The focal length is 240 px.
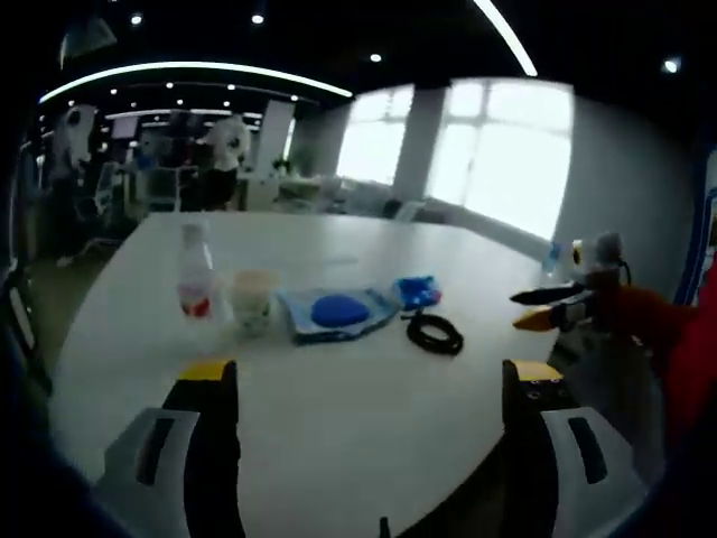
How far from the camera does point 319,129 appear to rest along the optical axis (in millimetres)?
4973

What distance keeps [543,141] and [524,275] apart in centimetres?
178.7

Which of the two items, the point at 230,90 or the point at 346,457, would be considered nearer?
the point at 346,457

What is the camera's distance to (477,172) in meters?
2.431

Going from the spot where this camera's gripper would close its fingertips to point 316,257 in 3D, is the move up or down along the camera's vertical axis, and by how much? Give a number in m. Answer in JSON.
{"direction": "up", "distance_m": 0.069}

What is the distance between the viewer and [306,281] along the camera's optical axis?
1.703ft

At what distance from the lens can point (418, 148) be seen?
3003 mm

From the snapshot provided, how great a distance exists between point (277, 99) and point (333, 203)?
407.9 centimetres

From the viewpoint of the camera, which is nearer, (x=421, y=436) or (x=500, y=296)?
(x=421, y=436)

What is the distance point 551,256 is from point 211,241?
72.44 inches

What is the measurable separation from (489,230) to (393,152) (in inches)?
78.14

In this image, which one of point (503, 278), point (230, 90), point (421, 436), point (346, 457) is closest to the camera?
point (346, 457)

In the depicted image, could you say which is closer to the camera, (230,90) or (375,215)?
(375,215)

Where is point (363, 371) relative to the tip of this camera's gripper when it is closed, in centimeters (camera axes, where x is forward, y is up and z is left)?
(18.5, -10.0, 0.4)

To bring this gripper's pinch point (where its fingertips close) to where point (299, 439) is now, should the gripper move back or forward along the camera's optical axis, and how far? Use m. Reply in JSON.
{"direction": "forward", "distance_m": 0.064}

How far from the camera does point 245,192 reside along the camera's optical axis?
278.2 cm

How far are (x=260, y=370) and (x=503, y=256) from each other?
153.5cm

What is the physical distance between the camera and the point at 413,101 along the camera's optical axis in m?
2.944

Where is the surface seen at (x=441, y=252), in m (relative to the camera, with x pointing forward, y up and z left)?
(1.052, 0.050, -0.338)

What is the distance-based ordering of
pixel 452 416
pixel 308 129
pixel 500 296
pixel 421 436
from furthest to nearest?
pixel 308 129, pixel 500 296, pixel 452 416, pixel 421 436

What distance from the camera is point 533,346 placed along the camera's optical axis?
1.412ft

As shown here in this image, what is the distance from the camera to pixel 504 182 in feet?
7.158

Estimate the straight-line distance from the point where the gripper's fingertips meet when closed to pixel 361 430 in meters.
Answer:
0.163

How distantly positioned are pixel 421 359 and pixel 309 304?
216mm

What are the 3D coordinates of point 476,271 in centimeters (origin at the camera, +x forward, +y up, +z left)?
(89.1, -3.2, -43.8)

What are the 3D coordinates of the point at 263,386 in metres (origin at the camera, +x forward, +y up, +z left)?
(0.241, -0.148, 0.126)

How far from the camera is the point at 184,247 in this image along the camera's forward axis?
0.208 metres
